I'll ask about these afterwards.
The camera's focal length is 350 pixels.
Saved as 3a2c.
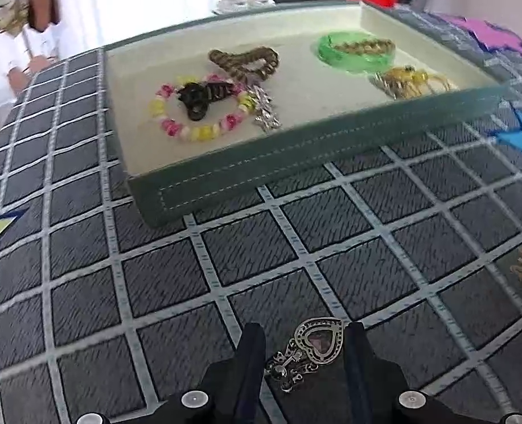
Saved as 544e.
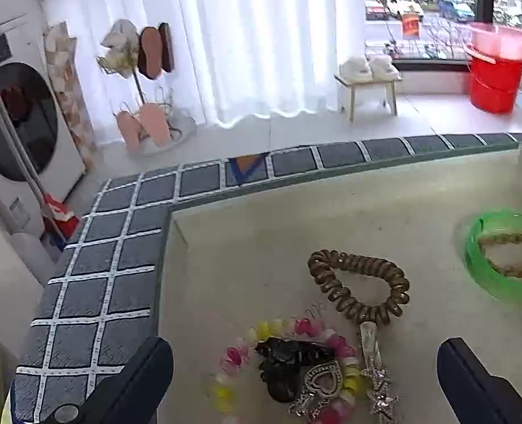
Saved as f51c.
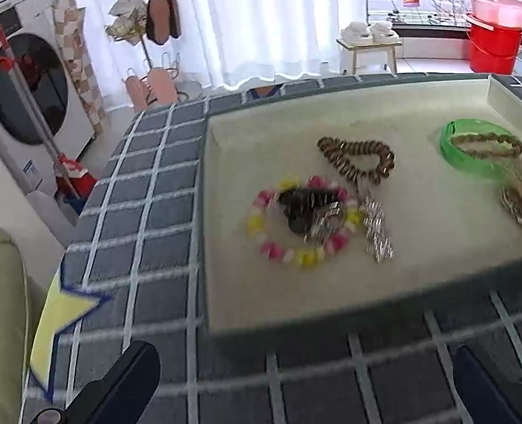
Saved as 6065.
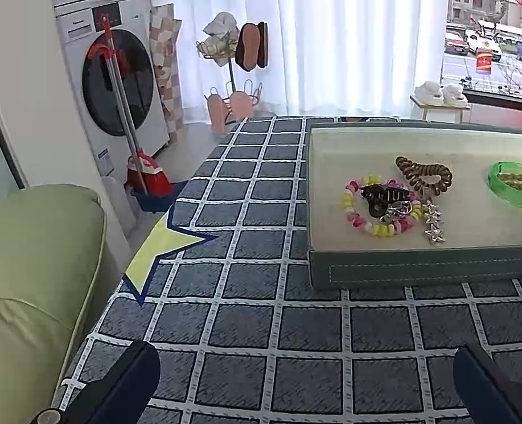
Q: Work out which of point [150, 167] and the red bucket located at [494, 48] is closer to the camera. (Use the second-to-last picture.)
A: point [150, 167]
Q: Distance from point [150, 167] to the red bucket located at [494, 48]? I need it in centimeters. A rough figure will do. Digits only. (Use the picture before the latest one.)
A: 184
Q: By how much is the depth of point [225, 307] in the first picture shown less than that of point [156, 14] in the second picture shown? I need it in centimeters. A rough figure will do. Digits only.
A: 130
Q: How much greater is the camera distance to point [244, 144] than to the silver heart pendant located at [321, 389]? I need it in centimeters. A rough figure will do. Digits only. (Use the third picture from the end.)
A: 142
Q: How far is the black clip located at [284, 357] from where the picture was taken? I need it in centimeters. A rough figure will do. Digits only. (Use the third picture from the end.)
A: 15
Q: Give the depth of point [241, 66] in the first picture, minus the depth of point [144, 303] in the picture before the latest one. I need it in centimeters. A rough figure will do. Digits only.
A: 5
